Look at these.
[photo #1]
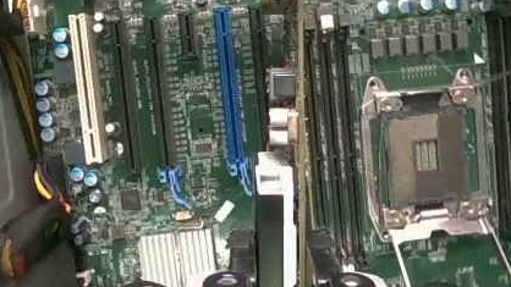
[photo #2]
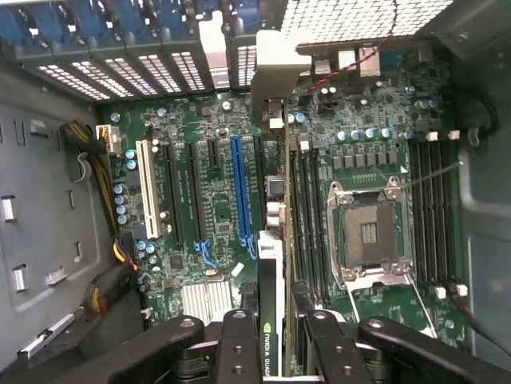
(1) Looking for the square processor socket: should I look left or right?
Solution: right
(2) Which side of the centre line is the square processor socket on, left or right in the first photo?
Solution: right
